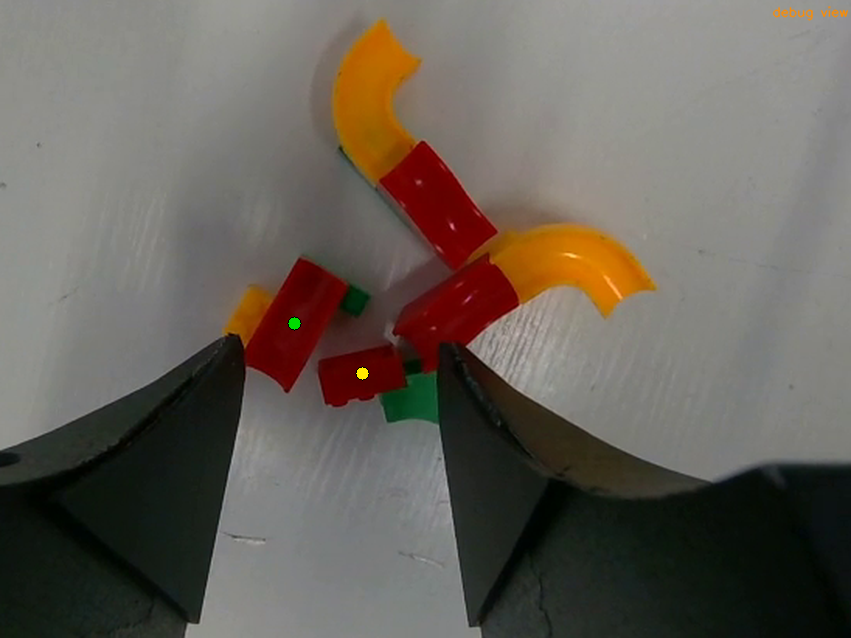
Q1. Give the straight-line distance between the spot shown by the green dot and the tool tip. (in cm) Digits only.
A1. 2.0

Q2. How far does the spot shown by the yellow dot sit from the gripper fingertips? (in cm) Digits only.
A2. 2.7

